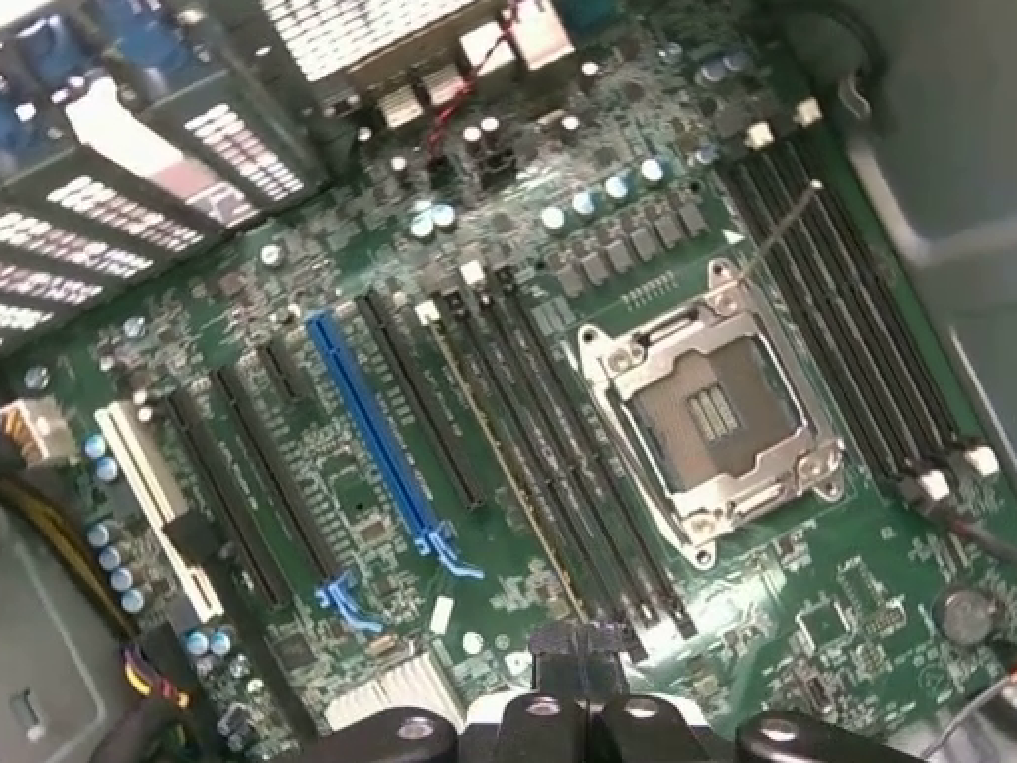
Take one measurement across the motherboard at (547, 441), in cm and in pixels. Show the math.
Actual size ≈ 30.8 cm
Opposite edges: (173, 627), (899, 267)
Size in pixels = √((899 - 173)² + (627 - 267)²) = 810 px
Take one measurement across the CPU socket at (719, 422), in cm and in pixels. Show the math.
Actual size ≈ 8.3 cm
Opposite edges: (662, 315), (767, 512)
Size in pixels = √((767 - 662)² + (512 - 315)²) = 223 px
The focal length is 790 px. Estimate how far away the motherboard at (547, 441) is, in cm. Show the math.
Depth = focal length · actual size / size in pixels = 790 · 30.8 / 810 = 30.0 cm
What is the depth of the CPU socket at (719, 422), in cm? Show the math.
Depth = focal length · actual size / size in pixels = 790 · 8.3 / 223 = 29.4 cm
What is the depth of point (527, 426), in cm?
29.5
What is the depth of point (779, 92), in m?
0.300
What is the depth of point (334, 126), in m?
0.286
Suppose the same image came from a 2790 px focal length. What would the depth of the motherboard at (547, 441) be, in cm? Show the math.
Depth = focal length · actual size / size in pixels = 2790 · 30.8 / 810 = 106.1 cm
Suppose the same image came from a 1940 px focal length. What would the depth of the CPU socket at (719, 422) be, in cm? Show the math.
Depth = focal length · actual size / size in pixels = 1940 · 8.3 / 223 = 72.2 cm
